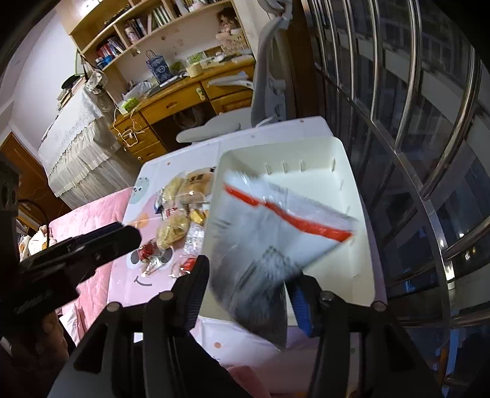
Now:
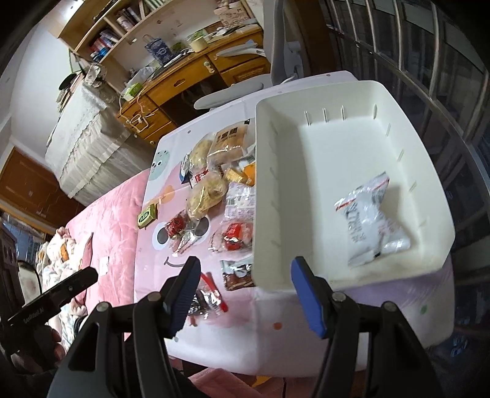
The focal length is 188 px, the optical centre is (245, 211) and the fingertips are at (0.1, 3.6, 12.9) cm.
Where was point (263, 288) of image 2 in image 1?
[203, 315]
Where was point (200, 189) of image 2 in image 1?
[167, 224]
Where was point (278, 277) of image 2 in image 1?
[218, 308]
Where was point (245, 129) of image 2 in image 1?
[209, 177]
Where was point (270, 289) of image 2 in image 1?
[210, 317]
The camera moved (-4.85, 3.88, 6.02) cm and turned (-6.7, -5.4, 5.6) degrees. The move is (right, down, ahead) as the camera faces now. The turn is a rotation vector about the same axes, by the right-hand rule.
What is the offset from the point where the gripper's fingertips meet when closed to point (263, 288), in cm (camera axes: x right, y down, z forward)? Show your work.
Match in image 1: (203, 315)
Lens distortion: too large to triangulate
Depth by eye ≈ 18.8 cm
Right of the camera ≈ 1.9 cm
Down from the camera ≈ 8.2 cm
From the fingertips = (right, down, depth) - fingertips = (1.9, 8.2, 18.8) - (0.1, 3.6, 12.9) = (1.8, 4.6, 5.9) cm
If I closed now, would that point be between the fingertips? no
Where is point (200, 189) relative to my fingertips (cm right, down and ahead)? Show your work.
Match in image 1: (167, 224)
Lens distortion: too large to triangulate
Depth by eye ≈ 34.3 cm
Right of the camera ≈ -8.5 cm
Down from the camera ≈ -4.1 cm
From the fingertips = (right, down, depth) - fingertips = (-8.5, -4.1, 34.3) - (0.1, 3.6, 12.9) = (-8.6, -7.7, 21.4) cm
If I closed now, would that point be between the fingertips? no
